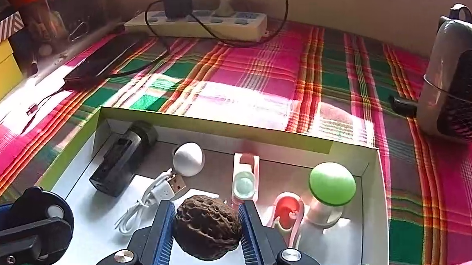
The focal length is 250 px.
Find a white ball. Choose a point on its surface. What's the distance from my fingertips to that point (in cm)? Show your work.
Where the fingertips would meet: pixel (205, 214), depth ~ 12.9 cm
White ball: pixel (188, 157), depth ~ 18.7 cm
Ahead = object depth - fingertip depth = 18.7 - 12.9 = 5.8 cm
Right of the fingertips ~ -1.2 cm
Down from the fingertips ~ -2.7 cm
Total distance = sqrt(ahead**2 + right**2 + down**2) = sqrt(5.8**2 + (-1.2)**2 + (-2.7)**2) = 6.5 cm
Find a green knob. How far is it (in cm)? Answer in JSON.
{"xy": [332, 183], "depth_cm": 14.6}
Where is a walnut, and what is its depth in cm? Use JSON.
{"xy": [206, 225], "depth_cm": 10.2}
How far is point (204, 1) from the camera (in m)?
0.462
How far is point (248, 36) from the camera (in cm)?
35.5
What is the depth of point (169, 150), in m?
0.221
